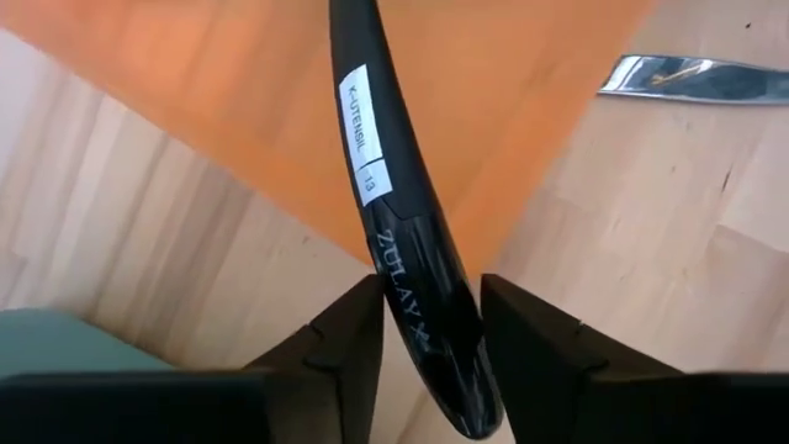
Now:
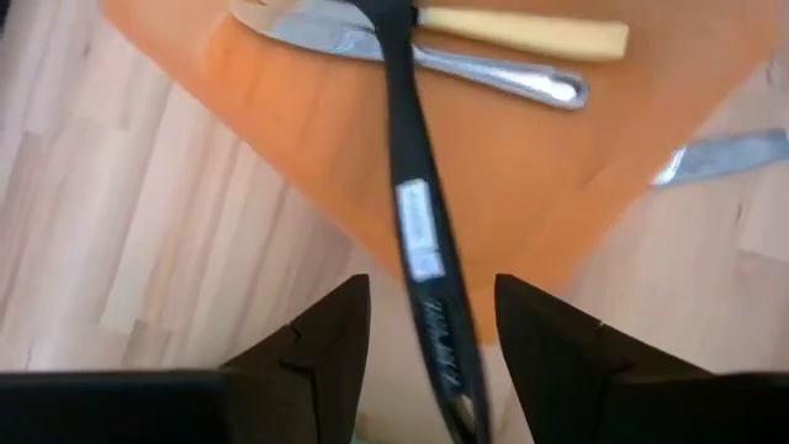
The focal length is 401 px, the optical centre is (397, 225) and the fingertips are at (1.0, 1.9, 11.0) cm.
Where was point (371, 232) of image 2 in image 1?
[278, 179]
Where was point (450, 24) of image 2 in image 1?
out of view
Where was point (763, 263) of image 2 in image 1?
[744, 244]
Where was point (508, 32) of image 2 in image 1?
out of view
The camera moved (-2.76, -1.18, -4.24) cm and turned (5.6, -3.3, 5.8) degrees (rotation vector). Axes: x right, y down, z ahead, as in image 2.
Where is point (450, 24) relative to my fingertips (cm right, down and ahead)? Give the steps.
Match in image 1: out of view, so can't triangulate
Depth ≈ 22.4 cm
Right of the camera ≈ 3.0 cm
Down from the camera ≈ -11.4 cm
Offset = (right, down, depth) - fingertips = (3.0, -11.4, 22.4) - (1.0, 1.9, 11.0) = (2.0, -13.3, 11.4) cm
Is that point where the fingertips would close? no
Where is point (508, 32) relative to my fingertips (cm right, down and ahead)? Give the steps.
Match in image 1: out of view, so can't triangulate
Depth ≈ 22.0 cm
Right of the camera = (x - centre x) * depth / focal length = (508 - 397) * 22.0 / 401 = 6.1 cm
Down from the camera = (y - centre y) * depth / focal length = (32 - 225) * 22.0 / 401 = -10.6 cm
Offset = (right, down, depth) - fingertips = (6.1, -10.6, 22.0) - (1.0, 1.9, 11.0) = (5.1, -12.5, 11.0) cm
Is that point where the fingertips would close? no
